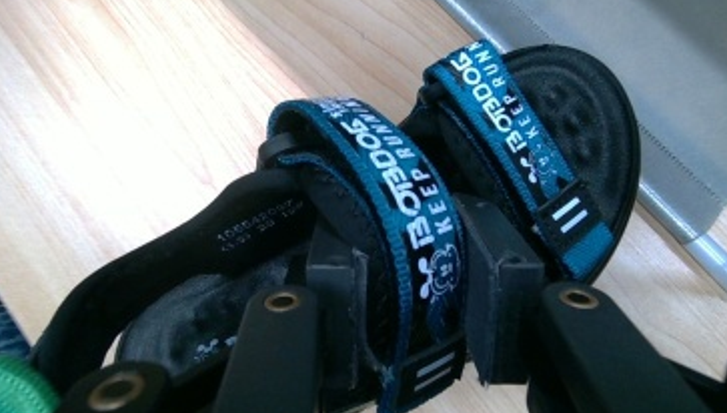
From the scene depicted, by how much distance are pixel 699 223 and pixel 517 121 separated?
0.552ft

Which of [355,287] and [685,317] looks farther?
[685,317]

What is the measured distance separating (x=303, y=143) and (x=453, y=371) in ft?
0.186

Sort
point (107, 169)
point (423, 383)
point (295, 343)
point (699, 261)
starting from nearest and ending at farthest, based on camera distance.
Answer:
1. point (295, 343)
2. point (423, 383)
3. point (699, 261)
4. point (107, 169)

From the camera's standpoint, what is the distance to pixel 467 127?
94 millimetres

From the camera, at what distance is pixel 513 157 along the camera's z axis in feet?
0.301

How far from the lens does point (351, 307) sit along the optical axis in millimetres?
74

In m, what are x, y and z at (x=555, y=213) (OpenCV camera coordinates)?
(0.041, 0.001, 0.092)

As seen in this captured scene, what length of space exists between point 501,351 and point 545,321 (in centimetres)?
1.3

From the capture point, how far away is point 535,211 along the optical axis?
0.299 feet

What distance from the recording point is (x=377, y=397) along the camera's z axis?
0.085 metres

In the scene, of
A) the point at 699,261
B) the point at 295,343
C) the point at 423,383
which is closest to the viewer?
the point at 295,343

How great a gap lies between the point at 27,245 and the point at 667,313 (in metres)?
0.324

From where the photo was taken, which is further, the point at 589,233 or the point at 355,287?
the point at 589,233

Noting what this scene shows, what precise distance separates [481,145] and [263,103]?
165 mm

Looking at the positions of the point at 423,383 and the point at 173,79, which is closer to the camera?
the point at 423,383

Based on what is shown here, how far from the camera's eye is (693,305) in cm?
20.4

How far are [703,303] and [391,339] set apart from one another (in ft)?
0.657

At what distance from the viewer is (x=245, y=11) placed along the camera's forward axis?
24.0 cm

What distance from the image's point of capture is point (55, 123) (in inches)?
9.41

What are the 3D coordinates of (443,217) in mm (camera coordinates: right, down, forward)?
(15, 2, 82)

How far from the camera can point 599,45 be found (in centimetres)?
22.2

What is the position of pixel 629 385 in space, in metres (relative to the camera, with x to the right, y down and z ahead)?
(0.032, 0.021, 0.051)
